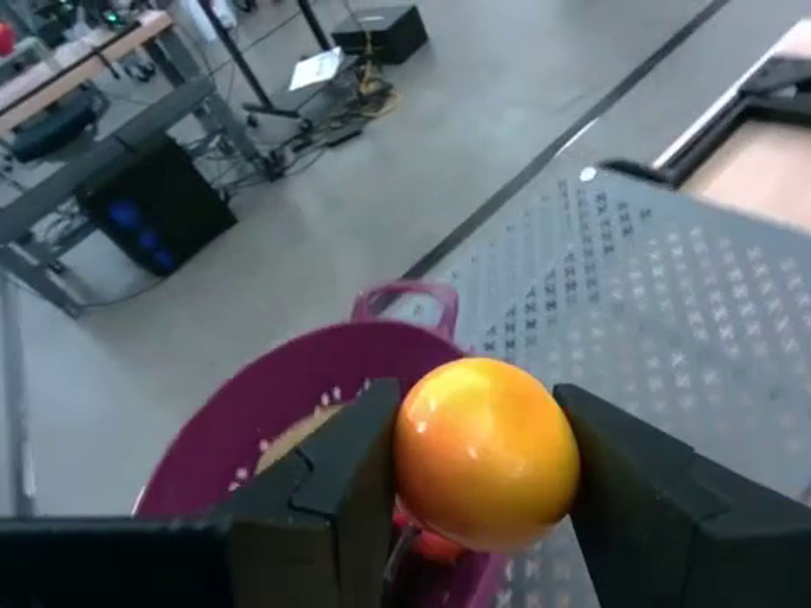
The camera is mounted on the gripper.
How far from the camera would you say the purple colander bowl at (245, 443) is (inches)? 9.5 inches
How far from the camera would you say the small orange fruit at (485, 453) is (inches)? 3.0 inches
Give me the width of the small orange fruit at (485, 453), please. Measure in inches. 1.1 inches
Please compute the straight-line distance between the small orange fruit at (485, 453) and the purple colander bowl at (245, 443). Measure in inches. 7.6 inches
